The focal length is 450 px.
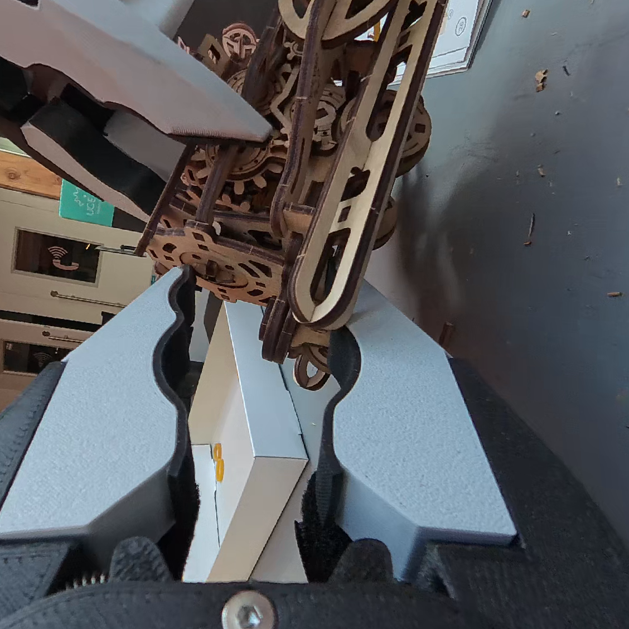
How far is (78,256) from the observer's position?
4.347 m

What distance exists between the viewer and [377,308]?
0.367 ft

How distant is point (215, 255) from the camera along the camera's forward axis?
13.0 centimetres

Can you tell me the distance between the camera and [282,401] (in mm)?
290

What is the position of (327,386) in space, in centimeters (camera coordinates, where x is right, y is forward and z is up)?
(0.5, 25.4, -4.0)

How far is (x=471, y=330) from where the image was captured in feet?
0.537

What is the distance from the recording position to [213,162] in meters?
0.124

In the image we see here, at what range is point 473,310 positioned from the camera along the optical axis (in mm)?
164

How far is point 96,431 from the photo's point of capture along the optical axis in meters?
0.074

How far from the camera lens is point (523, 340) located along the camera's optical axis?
144mm

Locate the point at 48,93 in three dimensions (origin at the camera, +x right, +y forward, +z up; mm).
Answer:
(-108, 168, 89)

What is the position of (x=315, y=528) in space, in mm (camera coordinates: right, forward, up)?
(-1, 222, -105)
